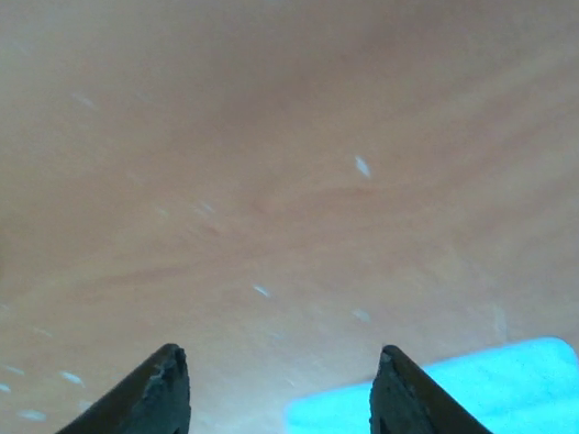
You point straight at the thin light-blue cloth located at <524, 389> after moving 11.1 cm to the right and 8.7 cm down.
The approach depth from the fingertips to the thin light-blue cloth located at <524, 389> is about 6.6 cm.
